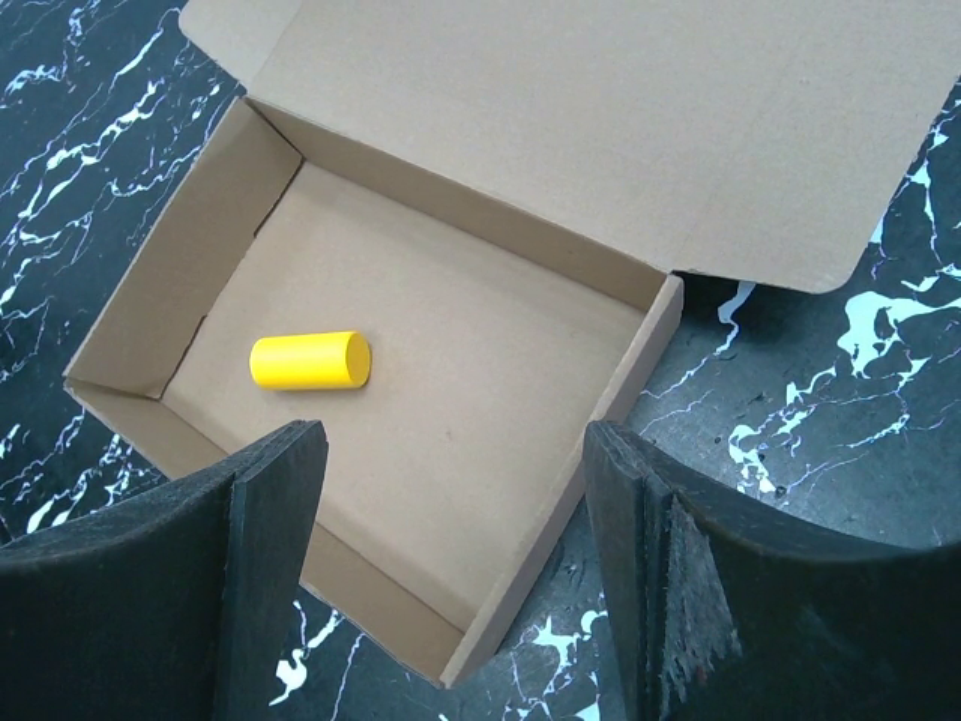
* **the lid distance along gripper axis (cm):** 13.6
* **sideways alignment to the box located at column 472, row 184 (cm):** right 0.6
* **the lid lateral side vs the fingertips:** right
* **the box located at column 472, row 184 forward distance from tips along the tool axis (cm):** 15.1
